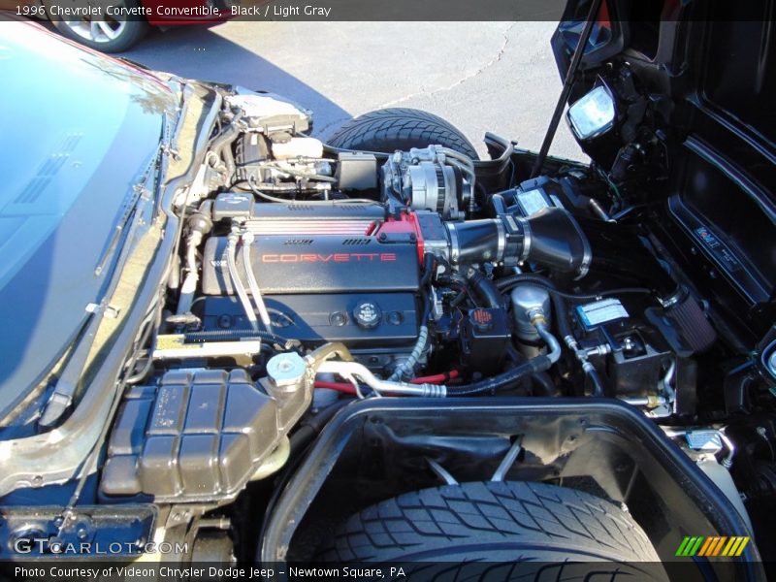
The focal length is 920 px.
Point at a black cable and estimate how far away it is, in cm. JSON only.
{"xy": [552, 286], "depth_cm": 216.2}
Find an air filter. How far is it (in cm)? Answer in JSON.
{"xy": [692, 324], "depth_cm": 205.8}
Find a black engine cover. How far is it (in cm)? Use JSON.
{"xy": [323, 318], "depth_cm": 197.3}
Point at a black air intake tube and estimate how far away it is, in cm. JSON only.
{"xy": [523, 242], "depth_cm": 214.7}
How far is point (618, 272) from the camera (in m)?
2.19
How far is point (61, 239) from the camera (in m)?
1.77
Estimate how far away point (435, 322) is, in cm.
202.7
